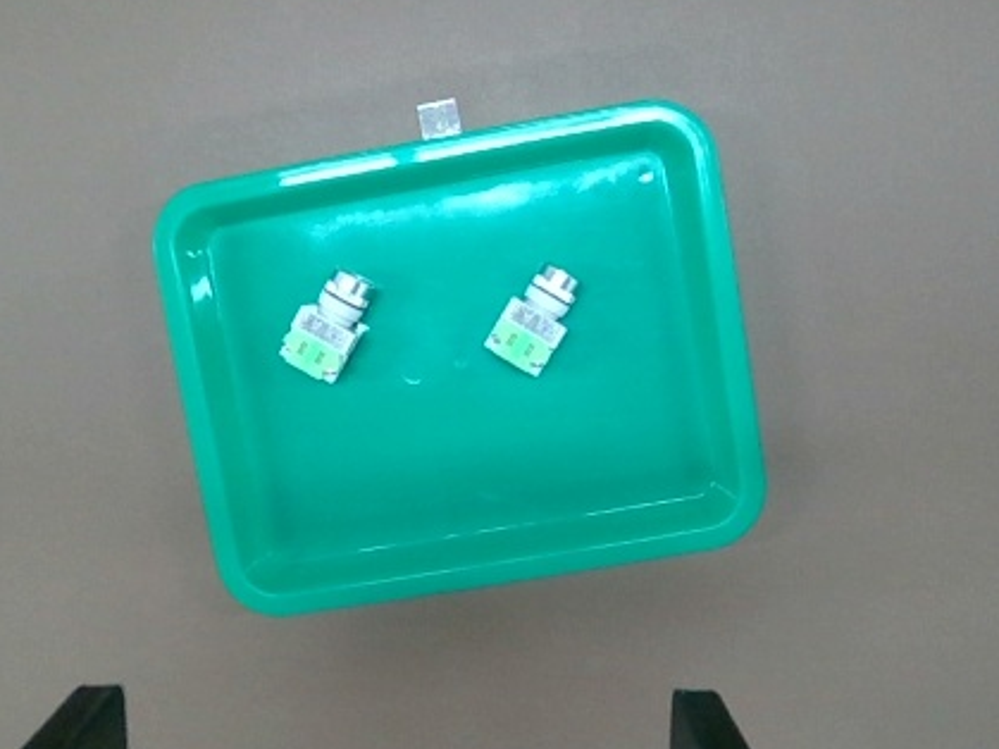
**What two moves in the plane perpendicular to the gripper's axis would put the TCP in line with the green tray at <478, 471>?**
Right: 0.8 inches; down: 1.7 inches

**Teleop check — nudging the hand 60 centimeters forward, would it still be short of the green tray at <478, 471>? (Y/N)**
N

